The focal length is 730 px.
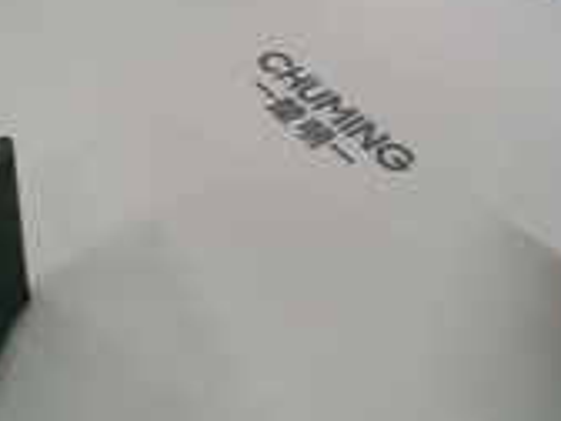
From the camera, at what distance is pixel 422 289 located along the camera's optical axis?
11.0cm

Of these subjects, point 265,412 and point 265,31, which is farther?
point 265,31

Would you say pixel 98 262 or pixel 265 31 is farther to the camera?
pixel 265 31

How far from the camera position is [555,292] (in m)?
0.10

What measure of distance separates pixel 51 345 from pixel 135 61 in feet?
0.23

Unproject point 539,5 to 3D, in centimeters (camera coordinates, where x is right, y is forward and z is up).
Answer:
(5.5, 15.4, 4.4)

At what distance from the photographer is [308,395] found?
9.9 centimetres

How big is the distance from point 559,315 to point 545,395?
0.01 m

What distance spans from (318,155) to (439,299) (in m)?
0.03

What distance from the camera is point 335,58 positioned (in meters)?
0.14

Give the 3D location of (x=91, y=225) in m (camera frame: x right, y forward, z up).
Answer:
(-0.031, 0.117, -0.002)

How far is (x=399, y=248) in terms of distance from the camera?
0.11 m

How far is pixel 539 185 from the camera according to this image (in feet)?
0.40

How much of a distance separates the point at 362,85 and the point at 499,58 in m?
0.03

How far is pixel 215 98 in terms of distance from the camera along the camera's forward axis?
0.14 meters

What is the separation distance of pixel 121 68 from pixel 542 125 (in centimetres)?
8.0

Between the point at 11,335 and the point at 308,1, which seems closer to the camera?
the point at 11,335

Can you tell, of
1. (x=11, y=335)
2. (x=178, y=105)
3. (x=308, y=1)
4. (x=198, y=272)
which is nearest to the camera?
(x=11, y=335)

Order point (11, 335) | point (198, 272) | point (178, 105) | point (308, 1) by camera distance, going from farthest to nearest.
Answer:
point (308, 1), point (178, 105), point (198, 272), point (11, 335)

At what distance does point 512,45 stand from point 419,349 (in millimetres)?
72

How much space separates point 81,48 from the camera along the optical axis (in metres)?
0.15

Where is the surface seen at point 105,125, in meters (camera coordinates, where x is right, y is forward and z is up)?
(-0.032, 0.131, 0.016)

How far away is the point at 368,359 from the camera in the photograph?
0.336 feet
